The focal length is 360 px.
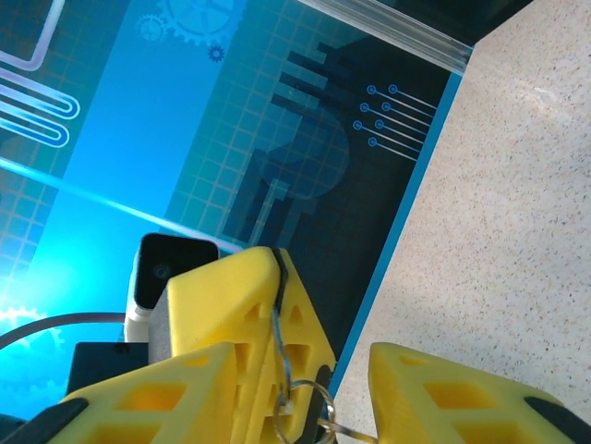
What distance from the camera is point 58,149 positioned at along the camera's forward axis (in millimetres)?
639

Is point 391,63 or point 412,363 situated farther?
point 391,63

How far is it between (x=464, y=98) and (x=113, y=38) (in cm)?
62.0

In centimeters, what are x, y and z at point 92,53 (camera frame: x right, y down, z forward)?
(-36.4, -30.7, 63.8)

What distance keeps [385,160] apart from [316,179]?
0.467 feet

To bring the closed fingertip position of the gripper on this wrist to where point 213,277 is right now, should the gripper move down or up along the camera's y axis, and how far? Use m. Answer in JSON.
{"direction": "up", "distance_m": 0.020}

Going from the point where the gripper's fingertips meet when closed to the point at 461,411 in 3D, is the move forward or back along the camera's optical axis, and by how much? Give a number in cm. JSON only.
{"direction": "back", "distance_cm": 3.4}

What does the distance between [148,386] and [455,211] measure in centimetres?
48.5

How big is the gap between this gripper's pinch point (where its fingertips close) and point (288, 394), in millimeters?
22

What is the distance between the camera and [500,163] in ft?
1.406

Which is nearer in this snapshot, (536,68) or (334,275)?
(536,68)

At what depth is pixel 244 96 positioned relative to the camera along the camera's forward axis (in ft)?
2.207

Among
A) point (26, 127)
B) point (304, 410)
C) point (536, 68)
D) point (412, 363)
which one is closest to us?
point (412, 363)

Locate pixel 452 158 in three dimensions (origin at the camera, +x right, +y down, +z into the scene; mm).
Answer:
(238, -102, 550)

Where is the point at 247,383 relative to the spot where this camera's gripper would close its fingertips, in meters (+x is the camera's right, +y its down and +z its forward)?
(-0.015, 0.009, 0.008)

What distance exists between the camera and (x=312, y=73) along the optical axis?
68.3cm

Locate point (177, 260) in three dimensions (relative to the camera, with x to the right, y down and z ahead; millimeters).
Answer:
(-64, 18, 193)

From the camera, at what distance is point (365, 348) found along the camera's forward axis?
1.962ft

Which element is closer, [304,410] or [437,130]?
[304,410]

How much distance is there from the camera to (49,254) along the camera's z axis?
64.8 centimetres

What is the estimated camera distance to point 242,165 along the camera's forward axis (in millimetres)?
680

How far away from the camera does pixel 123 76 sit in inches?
25.44

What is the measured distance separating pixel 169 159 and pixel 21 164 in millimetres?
255

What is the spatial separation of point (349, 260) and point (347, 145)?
0.223 meters

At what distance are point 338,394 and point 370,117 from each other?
515 millimetres

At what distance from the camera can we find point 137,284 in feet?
0.584

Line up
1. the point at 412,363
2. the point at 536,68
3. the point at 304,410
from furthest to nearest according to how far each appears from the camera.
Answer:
1. the point at 536,68
2. the point at 304,410
3. the point at 412,363
